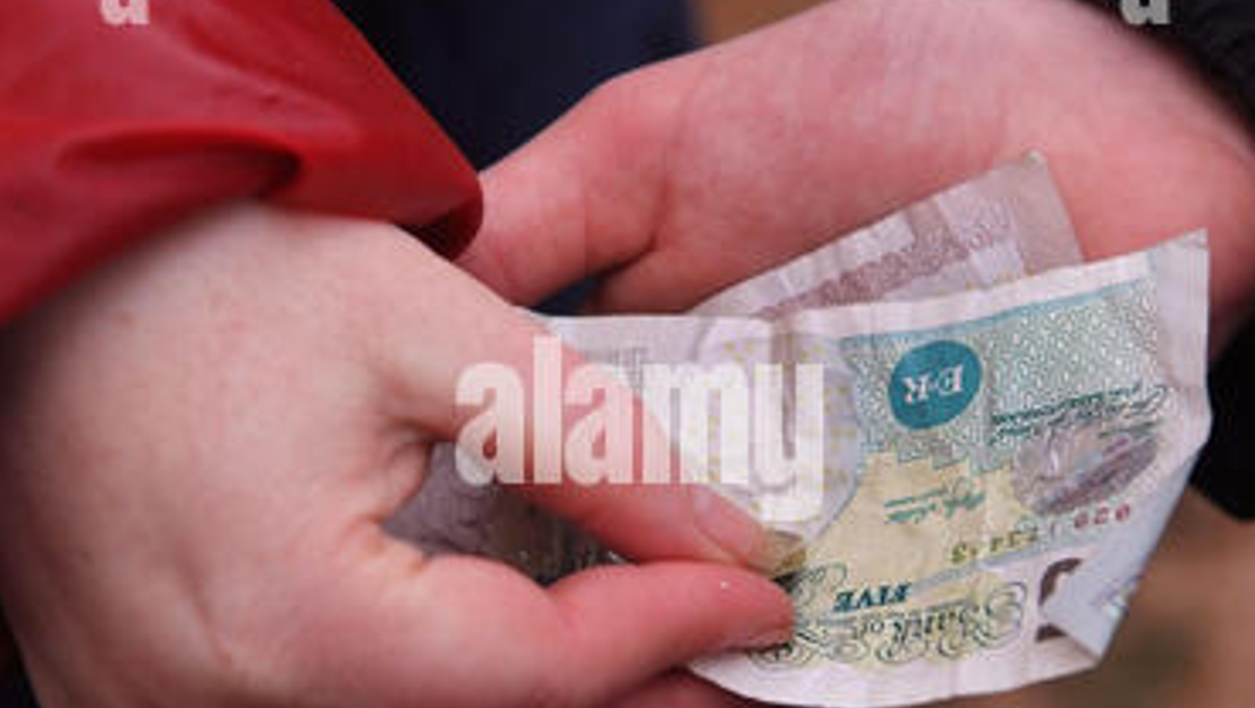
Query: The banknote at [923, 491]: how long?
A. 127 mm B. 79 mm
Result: A. 127 mm
